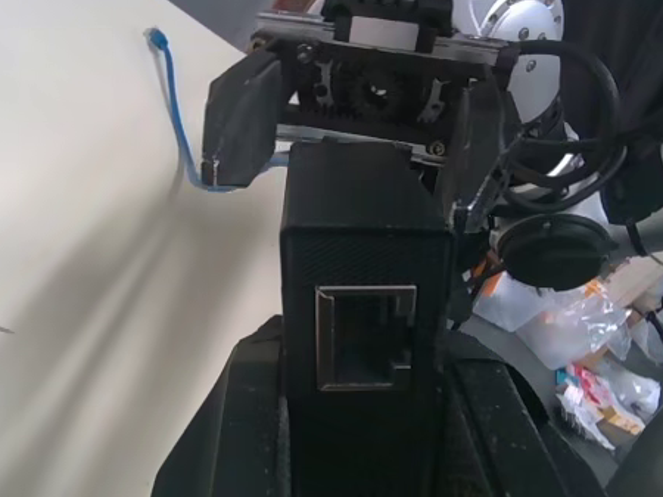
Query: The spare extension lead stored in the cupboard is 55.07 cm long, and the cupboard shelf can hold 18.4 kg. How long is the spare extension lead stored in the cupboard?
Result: 55.07 cm
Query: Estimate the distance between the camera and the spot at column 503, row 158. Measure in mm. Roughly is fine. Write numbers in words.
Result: One hundred twenty-nine millimetres
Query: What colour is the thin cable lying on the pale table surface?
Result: Blue
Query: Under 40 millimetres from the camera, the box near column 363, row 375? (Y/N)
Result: N
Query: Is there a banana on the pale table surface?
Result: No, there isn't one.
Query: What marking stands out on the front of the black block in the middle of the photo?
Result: It has a shiny, metallic-looking rectangular frame around a dark opening.
